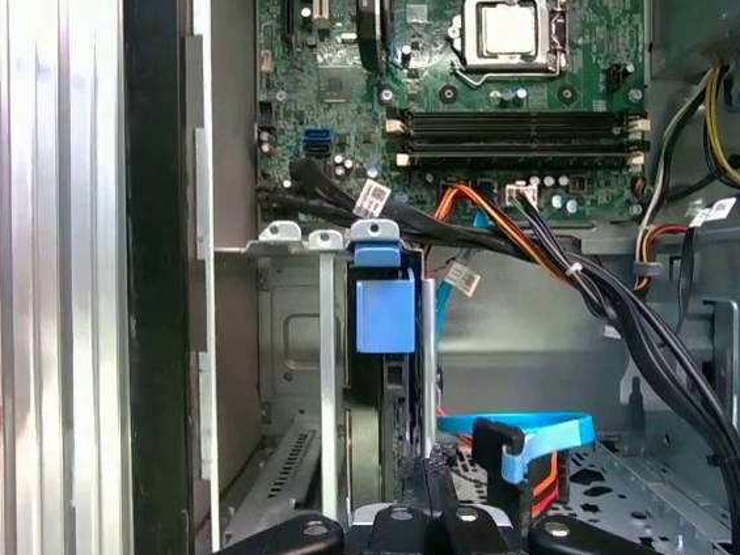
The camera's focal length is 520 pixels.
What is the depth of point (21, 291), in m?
0.35
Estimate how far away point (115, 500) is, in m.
0.35
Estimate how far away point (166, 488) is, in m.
0.17
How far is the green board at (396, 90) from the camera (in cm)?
32.6
